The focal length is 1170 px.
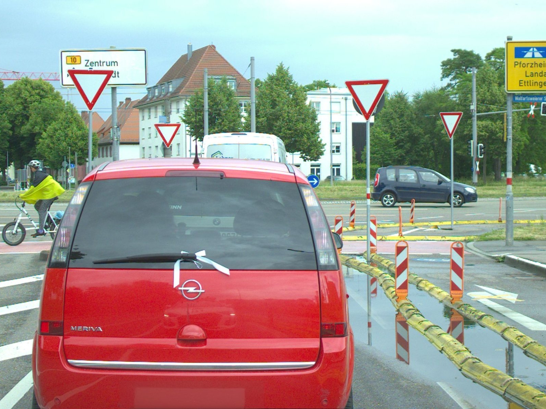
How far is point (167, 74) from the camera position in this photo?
25.0 metres

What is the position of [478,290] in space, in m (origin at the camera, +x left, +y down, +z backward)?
(-2.81, 1.17, -16.02)

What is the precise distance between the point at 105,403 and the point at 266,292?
0.93m

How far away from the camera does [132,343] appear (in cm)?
561

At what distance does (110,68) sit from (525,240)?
33.7 feet

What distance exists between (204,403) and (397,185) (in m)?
40.8

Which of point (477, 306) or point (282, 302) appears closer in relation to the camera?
point (282, 302)

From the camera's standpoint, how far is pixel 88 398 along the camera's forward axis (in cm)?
559

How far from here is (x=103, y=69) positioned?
67.8 ft

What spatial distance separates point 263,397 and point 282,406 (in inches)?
4.3

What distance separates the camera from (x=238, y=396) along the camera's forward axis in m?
5.56

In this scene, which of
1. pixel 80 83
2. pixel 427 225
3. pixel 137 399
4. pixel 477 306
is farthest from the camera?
pixel 427 225

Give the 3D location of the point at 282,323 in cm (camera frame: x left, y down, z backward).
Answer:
(-5, 57, -563)

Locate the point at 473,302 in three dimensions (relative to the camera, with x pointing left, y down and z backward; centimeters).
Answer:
(-246, 119, -1435)

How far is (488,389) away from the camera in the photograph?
28.3 ft

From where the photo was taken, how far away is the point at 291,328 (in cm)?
561

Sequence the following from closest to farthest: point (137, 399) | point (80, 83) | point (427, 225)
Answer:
1. point (137, 399)
2. point (80, 83)
3. point (427, 225)

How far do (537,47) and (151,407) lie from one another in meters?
20.8

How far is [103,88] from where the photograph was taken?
812 inches

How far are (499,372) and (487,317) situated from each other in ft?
11.6

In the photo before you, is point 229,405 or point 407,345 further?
point 407,345

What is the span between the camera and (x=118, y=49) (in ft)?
81.1
